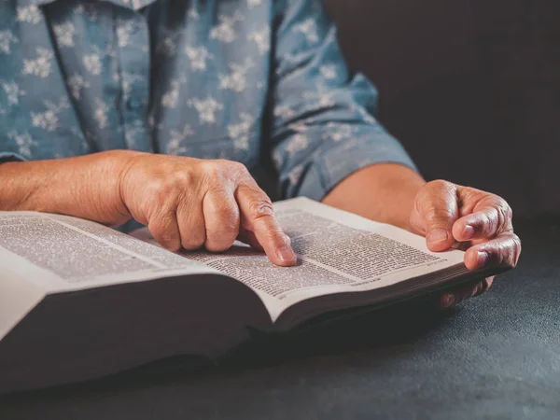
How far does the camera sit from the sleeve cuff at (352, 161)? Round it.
I'd say 106cm.

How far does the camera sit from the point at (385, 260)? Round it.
I'd say 81cm.

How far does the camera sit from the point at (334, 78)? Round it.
I'd say 117cm.

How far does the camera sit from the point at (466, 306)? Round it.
I'd say 85cm.

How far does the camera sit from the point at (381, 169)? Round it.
I'd say 104cm.

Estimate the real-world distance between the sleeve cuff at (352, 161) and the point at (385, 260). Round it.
approx 26cm

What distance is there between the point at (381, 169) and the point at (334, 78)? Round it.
That's roughly 16cm.

